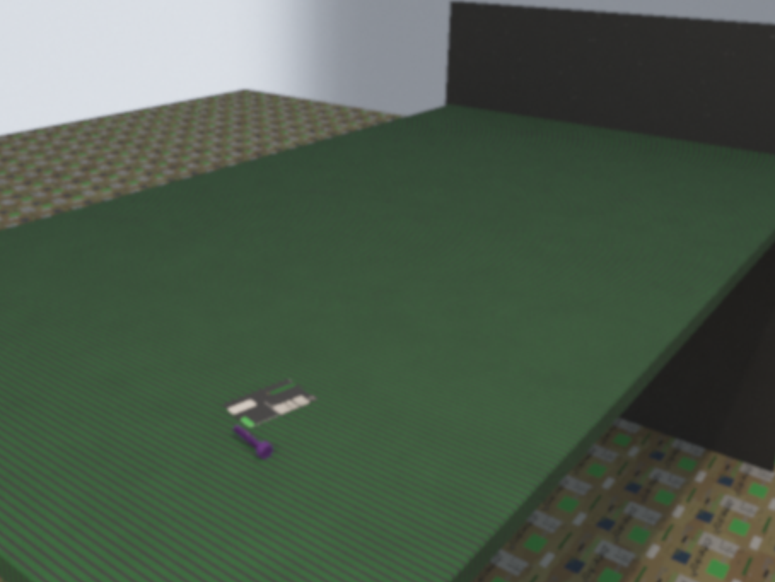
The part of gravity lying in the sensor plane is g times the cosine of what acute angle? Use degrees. 24°.
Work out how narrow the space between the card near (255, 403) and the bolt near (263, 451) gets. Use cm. 1.6 centimeters.
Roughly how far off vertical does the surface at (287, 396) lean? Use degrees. 90°.
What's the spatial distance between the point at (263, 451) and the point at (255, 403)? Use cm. 10.2 centimeters.
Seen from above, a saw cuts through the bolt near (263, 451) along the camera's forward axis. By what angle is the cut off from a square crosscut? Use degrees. 47°.
